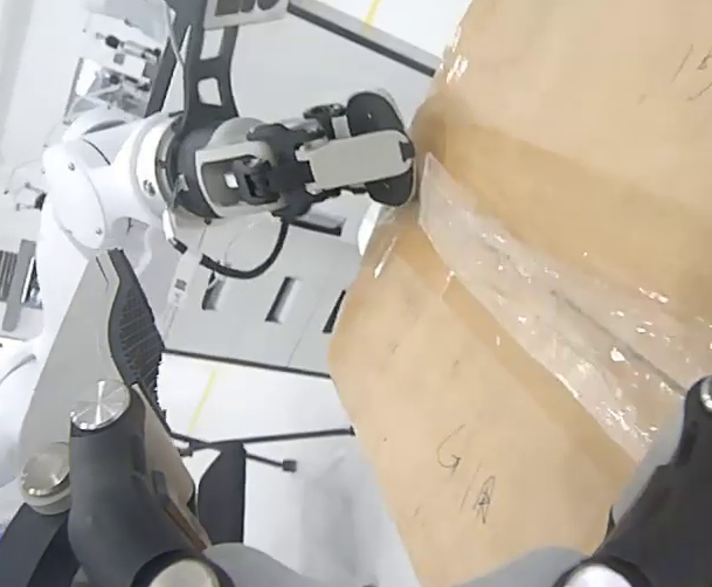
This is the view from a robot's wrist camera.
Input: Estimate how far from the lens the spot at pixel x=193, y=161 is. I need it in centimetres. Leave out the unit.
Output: 31.8
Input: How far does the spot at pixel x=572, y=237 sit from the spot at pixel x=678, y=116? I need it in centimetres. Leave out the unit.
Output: 5.2
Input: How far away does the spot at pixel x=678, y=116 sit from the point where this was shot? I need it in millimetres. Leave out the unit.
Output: 155
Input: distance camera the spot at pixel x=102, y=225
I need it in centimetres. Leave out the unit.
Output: 38.7
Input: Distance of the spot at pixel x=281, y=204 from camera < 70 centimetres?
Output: yes
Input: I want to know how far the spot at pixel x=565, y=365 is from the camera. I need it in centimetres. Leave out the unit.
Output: 18.2
